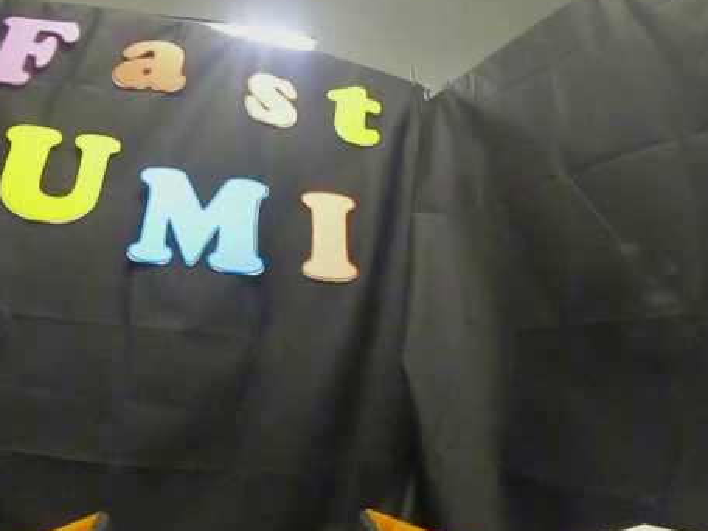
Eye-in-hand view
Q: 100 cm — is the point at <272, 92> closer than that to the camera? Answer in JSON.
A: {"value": false}
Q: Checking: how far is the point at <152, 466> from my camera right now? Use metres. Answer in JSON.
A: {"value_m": 1.101}
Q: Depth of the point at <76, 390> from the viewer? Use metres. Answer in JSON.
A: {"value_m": 1.064}
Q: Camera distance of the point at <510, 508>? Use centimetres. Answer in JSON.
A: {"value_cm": 90.1}
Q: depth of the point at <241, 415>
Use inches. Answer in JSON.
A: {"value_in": 49.0}
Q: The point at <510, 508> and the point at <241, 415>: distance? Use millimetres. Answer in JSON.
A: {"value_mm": 741}
